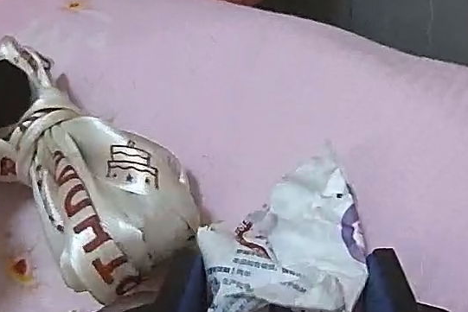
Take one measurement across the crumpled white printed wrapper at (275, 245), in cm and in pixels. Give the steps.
Actual size ~ 3.6 cm
Opposite edges: (202, 256), (362, 234)
Size in pixels = sqrt((362 - 202)**2 + (256 - 234)**2) = 162 px
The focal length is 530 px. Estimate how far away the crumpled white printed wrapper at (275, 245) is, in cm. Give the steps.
Distance from the camera = focal length * actual size / size in pixels = 530 * 3.6 / 162 = 11.8 cm
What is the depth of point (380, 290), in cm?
10.2
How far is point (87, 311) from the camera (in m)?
0.13
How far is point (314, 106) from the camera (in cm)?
15.5
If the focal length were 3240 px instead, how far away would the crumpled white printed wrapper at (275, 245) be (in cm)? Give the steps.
Distance from the camera = focal length * actual size / size in pixels = 3240 * 3.6 / 162 = 72.0 cm
